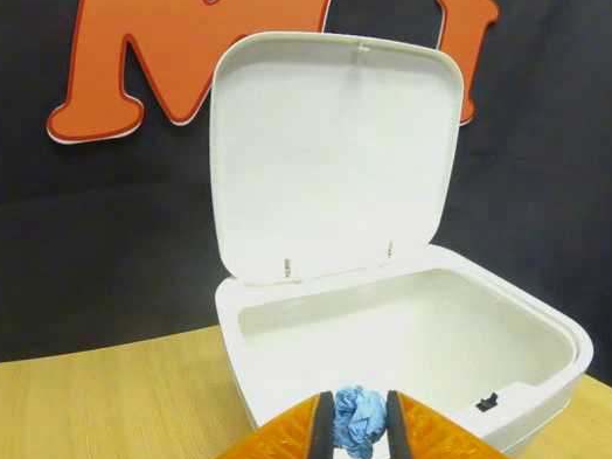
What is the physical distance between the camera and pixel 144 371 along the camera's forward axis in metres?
0.539

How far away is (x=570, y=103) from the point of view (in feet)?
1.795

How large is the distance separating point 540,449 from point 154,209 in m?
0.610

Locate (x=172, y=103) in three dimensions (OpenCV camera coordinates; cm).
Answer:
(-16.7, -17.2, 41.3)

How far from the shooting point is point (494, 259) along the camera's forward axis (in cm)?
70.4

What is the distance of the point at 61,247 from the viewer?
1.405 ft

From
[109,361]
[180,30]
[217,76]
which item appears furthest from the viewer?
[109,361]

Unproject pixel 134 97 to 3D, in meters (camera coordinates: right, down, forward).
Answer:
(-0.207, -0.175, 0.387)

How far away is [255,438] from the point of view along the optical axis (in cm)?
10.4

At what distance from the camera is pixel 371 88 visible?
0.803 feet

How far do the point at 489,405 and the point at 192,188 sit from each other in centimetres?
44.4

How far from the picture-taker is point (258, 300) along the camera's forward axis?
0.270 m

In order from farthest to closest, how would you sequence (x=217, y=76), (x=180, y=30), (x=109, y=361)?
(x=109, y=361), (x=180, y=30), (x=217, y=76)

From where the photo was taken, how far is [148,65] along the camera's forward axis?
374 millimetres

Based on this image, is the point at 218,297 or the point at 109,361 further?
the point at 109,361

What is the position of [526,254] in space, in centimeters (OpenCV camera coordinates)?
(44.0, 5.5, 65.7)

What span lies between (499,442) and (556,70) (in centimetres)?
73.9

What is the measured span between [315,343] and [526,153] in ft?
1.934

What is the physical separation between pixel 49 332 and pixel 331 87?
0.574 meters

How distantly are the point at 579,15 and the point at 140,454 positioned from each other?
113.7 cm

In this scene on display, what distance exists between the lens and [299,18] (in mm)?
416

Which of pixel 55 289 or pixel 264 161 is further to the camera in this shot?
pixel 55 289

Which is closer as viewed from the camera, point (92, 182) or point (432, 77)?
point (432, 77)
